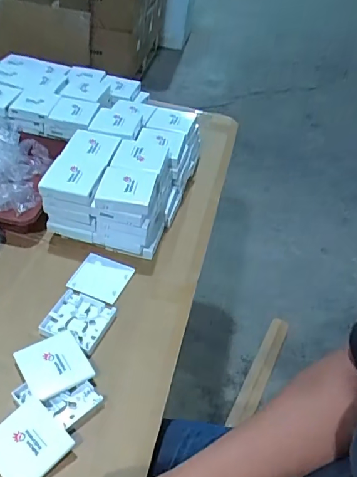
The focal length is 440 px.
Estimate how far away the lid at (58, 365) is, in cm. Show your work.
Edge pixels: (24, 380), (84, 353)
True size ≈ 8.9 cm
Apparent size = √((84 − 24)² + (380 − 353)²) = 66 px
Depth = focal length × true size ÷ apparent size = 440 × 8.9 ÷ 66 = 59.3 cm
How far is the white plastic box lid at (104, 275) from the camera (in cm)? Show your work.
Edge pixels: (77, 269), (125, 287)
True size ≈ 8.3 cm
Apparent size = √((125 − 77)² + (287 − 269)²) = 51 px
Depth = focal length × true size ÷ apparent size = 440 × 8.3 ÷ 51 = 71.6 cm
